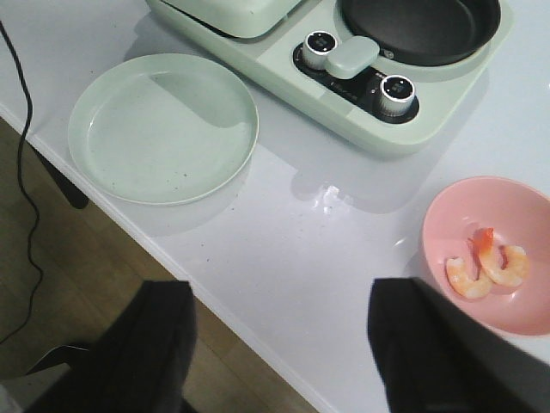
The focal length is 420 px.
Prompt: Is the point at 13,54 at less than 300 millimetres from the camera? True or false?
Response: False

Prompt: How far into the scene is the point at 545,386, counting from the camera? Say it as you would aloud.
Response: Sixty-eight millimetres

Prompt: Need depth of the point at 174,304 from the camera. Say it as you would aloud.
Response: One hundred millimetres

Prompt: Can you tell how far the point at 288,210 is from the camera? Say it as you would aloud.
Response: Four hundred six millimetres

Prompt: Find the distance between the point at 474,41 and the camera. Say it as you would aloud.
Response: Four hundred twenty-six millimetres

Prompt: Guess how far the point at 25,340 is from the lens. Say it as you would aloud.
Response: One thousand eighty-one millimetres

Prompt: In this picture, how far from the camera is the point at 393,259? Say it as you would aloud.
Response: Three hundred ninety-one millimetres

